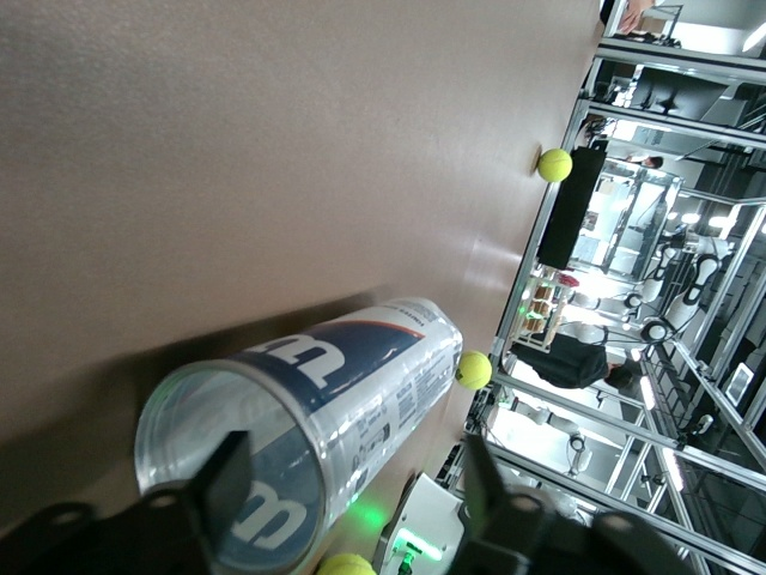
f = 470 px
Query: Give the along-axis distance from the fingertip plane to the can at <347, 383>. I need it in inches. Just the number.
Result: 0.6
